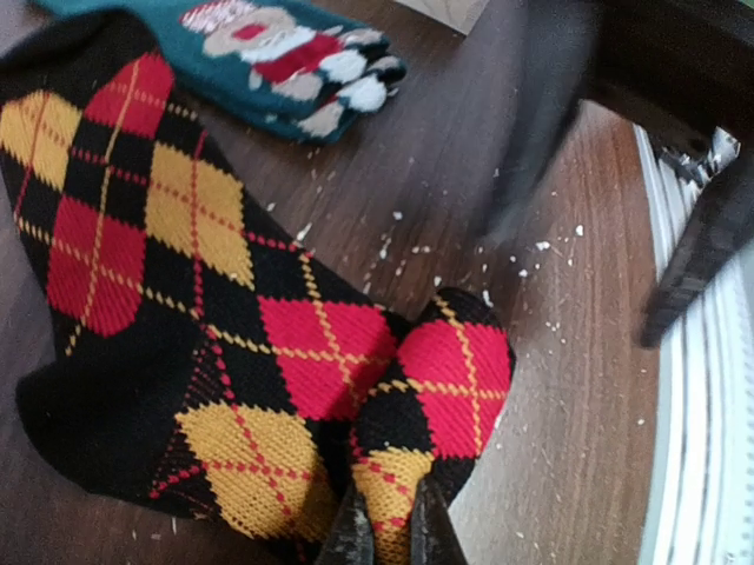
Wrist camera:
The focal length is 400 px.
Prompt: Given the gripper's current pointing direction, how far ahead of the fingertips is the fabric at (226,383)?
Response: 0.011 m.

Prompt: Operator check: the fabric at (226,383) left or right of TCP?
1: left
2: right
Response: 1

